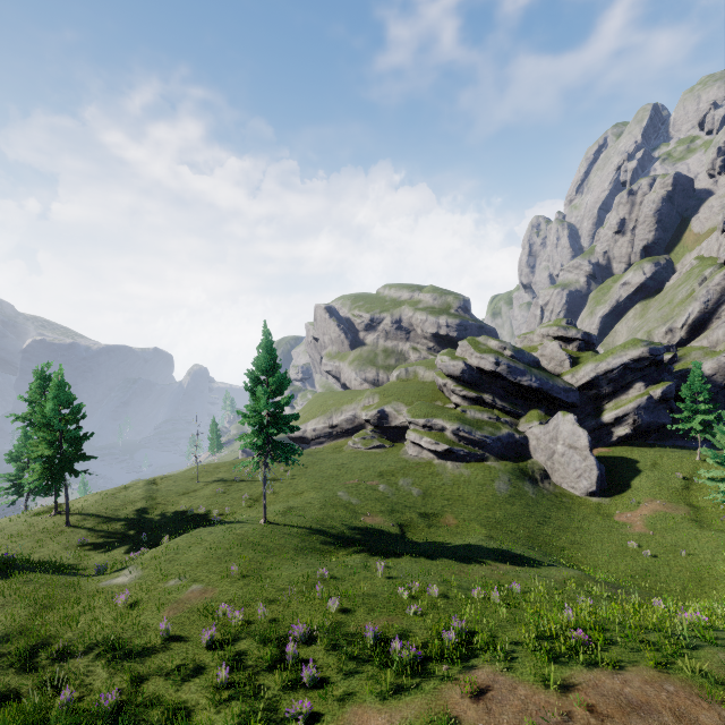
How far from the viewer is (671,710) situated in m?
9.88

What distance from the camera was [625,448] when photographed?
147ft

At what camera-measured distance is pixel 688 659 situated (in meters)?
11.8

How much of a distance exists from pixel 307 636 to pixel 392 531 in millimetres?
15495

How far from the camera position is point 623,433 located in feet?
148

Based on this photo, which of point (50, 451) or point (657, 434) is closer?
point (50, 451)

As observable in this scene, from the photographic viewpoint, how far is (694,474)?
37.6 meters

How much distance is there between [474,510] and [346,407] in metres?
29.2

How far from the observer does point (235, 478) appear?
4062cm

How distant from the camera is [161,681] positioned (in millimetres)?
13086

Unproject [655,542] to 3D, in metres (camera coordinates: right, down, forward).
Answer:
(24.56, 15.06, 30.41)

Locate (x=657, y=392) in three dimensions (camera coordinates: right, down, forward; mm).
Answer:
(35717, 3633, 43875)

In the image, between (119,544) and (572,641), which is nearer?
(572,641)

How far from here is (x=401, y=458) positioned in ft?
152

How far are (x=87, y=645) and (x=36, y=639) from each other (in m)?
2.29

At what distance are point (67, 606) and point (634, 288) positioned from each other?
95.6 metres

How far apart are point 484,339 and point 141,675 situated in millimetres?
48730

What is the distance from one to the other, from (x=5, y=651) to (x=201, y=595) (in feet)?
23.7

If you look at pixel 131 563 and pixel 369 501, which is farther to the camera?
pixel 369 501

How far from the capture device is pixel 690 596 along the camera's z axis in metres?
24.1

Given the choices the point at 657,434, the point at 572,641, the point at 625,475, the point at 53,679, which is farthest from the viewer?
the point at 657,434

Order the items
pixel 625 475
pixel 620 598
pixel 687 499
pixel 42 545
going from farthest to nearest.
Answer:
pixel 625 475 > pixel 687 499 > pixel 42 545 > pixel 620 598

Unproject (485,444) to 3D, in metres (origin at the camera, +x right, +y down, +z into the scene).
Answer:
(15.08, 10.07, 44.47)
